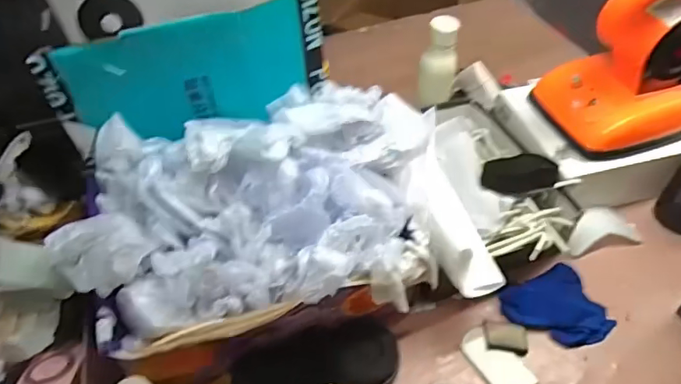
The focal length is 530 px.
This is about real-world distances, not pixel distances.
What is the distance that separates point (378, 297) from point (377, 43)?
787 millimetres

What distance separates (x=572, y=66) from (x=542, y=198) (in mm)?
224

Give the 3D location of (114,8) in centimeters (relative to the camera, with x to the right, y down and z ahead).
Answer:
(-26.4, -21.4, 61.4)

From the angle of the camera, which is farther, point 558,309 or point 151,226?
point 558,309

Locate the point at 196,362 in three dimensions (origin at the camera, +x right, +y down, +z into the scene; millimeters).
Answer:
(-187, 221, 683)

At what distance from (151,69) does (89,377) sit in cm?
38.4

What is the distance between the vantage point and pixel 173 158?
0.712 meters

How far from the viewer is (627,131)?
812 mm

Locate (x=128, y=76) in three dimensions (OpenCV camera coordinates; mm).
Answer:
(-274, -150, 681)

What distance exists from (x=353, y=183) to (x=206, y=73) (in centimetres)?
24.8

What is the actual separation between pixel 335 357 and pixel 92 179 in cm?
41.9

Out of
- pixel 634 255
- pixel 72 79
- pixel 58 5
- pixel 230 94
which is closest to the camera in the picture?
pixel 58 5

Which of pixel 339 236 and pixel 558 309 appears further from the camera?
pixel 558 309

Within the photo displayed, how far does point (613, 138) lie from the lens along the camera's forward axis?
0.808 metres

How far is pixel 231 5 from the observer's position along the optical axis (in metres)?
0.648

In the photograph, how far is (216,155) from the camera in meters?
0.657

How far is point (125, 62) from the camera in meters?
0.665

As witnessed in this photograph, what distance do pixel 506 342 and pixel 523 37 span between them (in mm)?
920

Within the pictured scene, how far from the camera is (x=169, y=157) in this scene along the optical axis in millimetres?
708

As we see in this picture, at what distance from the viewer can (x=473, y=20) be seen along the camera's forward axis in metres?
1.383

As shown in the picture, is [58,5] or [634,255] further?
[634,255]

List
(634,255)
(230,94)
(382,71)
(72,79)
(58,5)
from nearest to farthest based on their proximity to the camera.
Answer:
(58,5), (72,79), (230,94), (634,255), (382,71)

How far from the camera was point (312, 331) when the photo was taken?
66.7 cm
